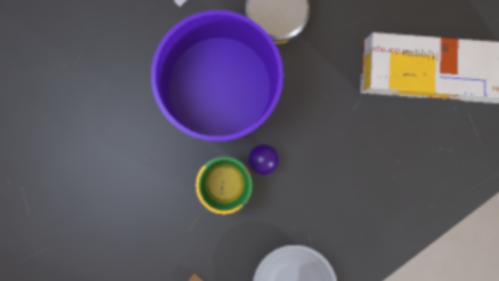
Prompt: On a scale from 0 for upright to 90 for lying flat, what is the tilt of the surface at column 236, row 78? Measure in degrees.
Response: 90

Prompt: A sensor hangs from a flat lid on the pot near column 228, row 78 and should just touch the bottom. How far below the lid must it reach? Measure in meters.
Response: 0.12

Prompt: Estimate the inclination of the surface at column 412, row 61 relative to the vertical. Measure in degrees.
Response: 90

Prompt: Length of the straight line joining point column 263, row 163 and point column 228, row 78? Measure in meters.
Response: 0.13

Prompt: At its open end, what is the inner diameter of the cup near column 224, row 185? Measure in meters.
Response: 0.06

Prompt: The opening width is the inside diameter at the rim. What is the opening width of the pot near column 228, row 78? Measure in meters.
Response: 0.14

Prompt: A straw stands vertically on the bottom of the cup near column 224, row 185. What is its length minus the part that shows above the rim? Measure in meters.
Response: 0.06

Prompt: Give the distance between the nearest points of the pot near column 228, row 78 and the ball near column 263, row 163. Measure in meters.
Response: 0.02

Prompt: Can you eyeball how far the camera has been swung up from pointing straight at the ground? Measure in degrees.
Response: 2

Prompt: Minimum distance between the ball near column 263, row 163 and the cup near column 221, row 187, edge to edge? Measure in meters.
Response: 0.01

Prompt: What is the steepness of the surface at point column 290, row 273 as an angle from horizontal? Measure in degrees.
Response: 2

